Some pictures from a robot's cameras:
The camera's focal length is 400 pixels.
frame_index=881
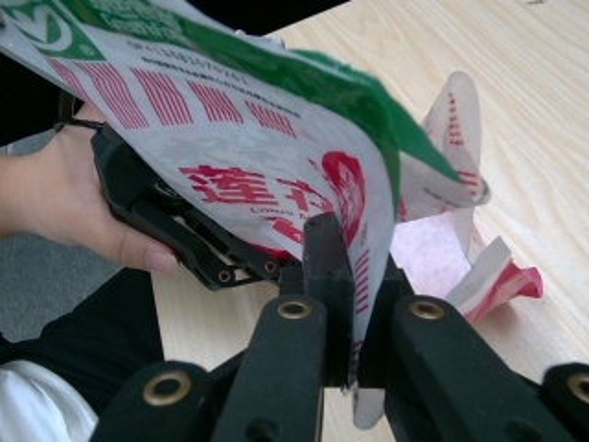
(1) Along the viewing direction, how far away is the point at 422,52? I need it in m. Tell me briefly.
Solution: 0.341 m from the camera.
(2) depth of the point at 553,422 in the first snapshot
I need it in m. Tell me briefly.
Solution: The depth is 0.047 m.
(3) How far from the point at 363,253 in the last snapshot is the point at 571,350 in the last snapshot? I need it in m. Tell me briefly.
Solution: About 0.184 m apart.
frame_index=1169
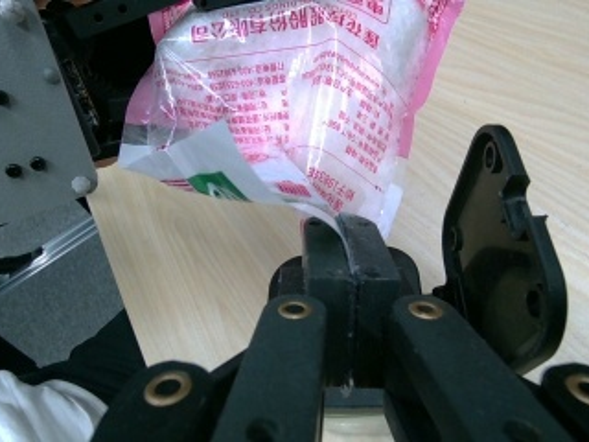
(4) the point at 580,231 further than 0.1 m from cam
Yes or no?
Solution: Yes.
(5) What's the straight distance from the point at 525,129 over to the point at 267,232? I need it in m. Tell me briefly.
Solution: About 0.219 m, straight-line.
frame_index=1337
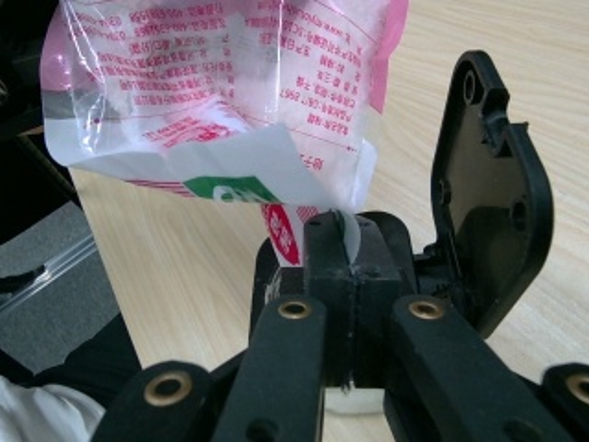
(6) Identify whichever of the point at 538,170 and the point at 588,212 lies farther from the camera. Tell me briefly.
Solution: The point at 588,212 lies farther out.
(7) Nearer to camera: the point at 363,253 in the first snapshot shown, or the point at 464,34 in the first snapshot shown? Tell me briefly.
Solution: Closer: the point at 363,253 in the first snapshot shown
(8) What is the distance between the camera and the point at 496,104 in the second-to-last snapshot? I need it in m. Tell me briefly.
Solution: Roughly 0.332 m.
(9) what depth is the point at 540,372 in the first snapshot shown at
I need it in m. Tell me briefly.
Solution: About 0.197 m from the camera.
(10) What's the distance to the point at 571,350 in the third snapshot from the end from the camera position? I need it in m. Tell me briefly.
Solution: Maybe 0.199 m.
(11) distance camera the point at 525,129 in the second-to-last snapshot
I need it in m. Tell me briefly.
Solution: 0.309 m from the camera.
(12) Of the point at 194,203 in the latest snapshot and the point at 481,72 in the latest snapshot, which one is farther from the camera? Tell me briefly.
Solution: The point at 194,203 in the latest snapshot is the more distant one.
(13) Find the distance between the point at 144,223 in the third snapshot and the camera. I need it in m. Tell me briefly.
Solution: The point at 144,223 in the third snapshot sits about 0.367 m away.
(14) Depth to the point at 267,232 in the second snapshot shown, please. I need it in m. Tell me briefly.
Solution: It's 0.327 m away.
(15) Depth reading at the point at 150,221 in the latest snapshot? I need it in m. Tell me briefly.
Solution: I'd estimate 0.367 m.
